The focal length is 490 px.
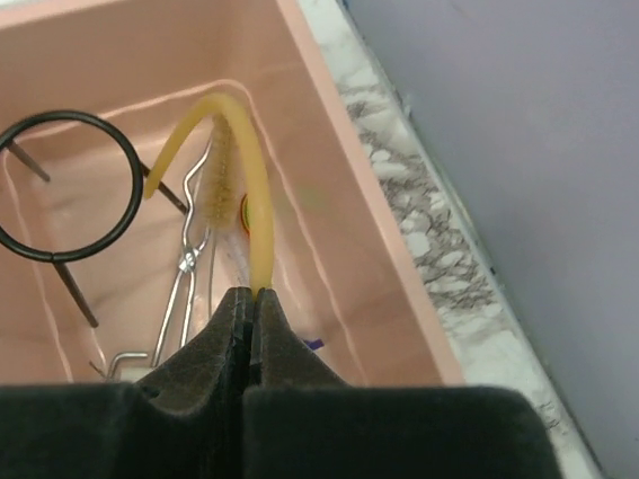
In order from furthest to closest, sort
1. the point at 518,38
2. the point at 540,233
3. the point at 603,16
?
the point at 540,233 → the point at 518,38 → the point at 603,16

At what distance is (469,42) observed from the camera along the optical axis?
0.385 m

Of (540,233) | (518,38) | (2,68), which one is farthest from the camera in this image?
(540,233)

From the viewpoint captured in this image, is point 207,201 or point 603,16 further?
point 207,201

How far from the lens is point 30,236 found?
319 mm

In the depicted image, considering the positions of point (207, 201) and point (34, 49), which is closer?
point (34, 49)

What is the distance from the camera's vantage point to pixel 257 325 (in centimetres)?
10.8

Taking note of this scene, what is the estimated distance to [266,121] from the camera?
13.66 inches

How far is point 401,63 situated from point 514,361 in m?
0.281

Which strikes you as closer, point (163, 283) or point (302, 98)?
point (302, 98)

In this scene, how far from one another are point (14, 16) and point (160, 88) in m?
0.113

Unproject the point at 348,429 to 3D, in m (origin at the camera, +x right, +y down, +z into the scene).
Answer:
(0.002, 0.012, 0.032)

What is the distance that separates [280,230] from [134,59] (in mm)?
161

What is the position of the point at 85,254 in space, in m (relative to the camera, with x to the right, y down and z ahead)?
(-0.117, 0.007, 0.233)

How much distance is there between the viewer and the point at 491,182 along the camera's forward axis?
1.394 ft

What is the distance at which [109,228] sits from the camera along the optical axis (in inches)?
14.02

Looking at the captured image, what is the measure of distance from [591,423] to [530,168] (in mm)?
218

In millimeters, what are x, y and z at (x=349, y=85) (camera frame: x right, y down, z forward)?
(26, -136, 434)

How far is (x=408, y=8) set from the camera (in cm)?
42.7

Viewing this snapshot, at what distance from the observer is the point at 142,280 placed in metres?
0.352

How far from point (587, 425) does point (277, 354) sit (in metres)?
0.424

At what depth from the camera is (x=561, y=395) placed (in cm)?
42.4

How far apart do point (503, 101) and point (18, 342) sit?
361 mm
